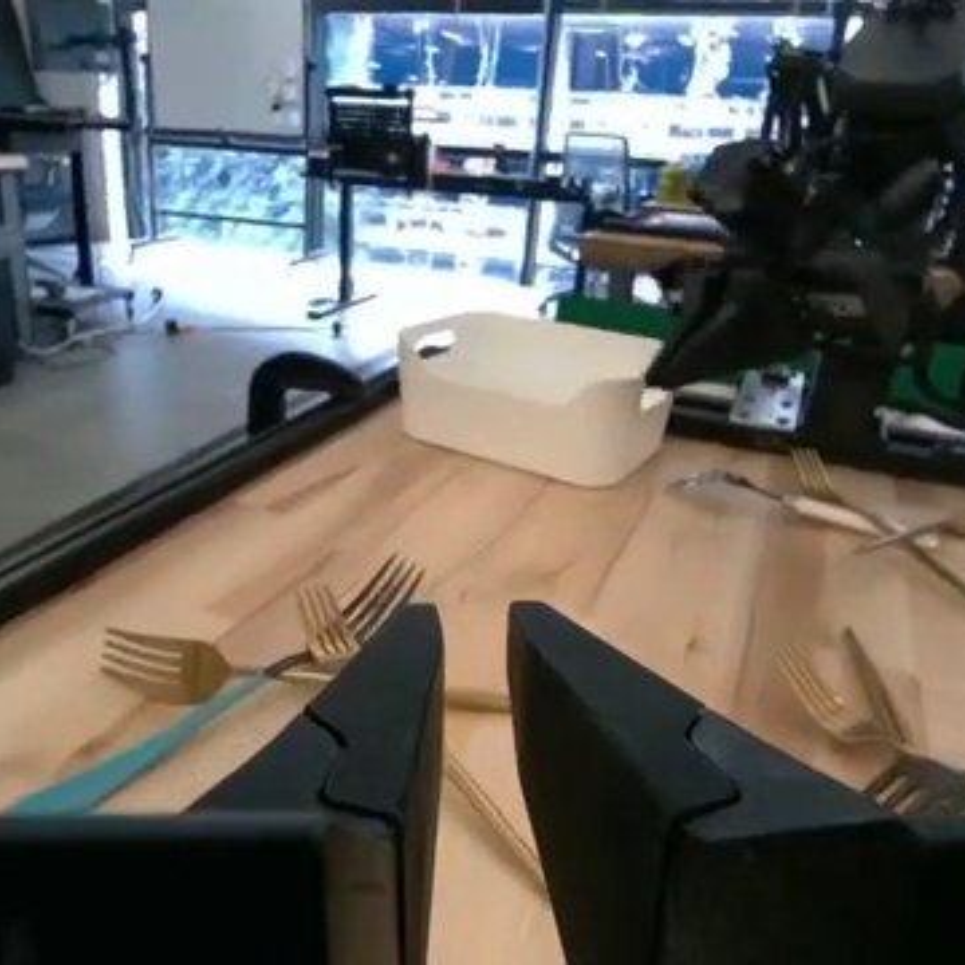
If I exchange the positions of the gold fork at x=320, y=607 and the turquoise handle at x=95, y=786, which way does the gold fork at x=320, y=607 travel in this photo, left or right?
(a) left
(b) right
(a) left
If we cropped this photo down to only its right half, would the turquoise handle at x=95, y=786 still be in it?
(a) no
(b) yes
(a) no
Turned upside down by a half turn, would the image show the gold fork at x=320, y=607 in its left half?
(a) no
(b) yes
(a) no
